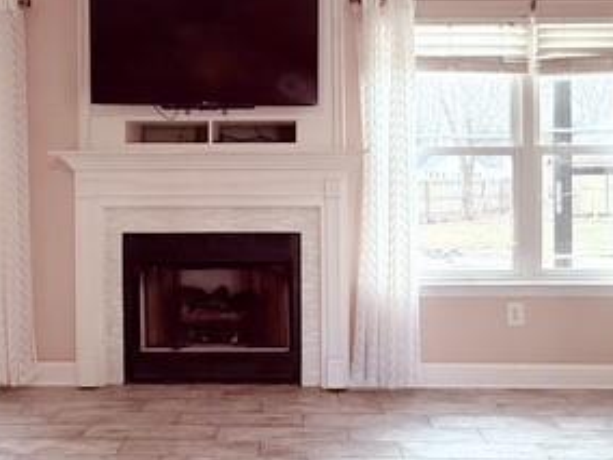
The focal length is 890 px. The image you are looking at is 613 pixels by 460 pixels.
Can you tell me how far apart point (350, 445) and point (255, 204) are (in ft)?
5.37

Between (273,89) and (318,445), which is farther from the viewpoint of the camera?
(273,89)

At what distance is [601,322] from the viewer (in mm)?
5414

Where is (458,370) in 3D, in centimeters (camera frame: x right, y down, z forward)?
(87, 82, 534)

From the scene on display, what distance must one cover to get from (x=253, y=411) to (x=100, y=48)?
7.27ft

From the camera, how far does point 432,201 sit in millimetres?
5420

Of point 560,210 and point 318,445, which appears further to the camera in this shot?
point 560,210

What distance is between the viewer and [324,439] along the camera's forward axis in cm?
418

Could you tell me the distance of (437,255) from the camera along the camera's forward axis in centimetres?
545

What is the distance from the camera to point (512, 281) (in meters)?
5.40

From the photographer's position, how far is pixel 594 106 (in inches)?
216

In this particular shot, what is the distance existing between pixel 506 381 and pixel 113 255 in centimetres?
240

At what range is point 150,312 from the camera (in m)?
5.31

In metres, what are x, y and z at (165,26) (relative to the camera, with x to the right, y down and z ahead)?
(-0.81, -1.16, 4.99)

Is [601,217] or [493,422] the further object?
[601,217]

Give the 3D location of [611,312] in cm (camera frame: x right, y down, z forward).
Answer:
(174, 47, 542)

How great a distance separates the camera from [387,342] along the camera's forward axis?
17.0ft

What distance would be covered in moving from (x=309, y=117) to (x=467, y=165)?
0.99 meters

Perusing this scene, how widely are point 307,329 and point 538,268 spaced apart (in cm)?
141

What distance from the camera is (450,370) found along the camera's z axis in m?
5.34

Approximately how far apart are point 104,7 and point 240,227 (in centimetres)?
149
